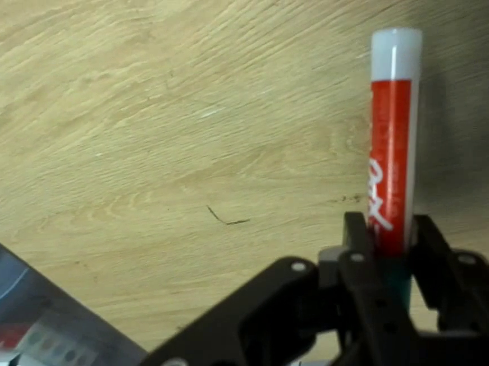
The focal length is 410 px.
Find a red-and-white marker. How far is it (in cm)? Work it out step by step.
Pixel: (395, 41)
Endpoints: (392, 256), (397, 28)
Size in pixels = sqrt((397 - 392)^2 + (256 - 28)^2) = 228 px
Actual size ≈ 8.0 cm
Distance = focal length * actual size / size in pixels = 410 * 8.0 / 228 = 14.4 cm
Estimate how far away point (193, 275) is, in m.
0.448
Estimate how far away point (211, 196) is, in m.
0.357
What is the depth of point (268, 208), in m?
0.357
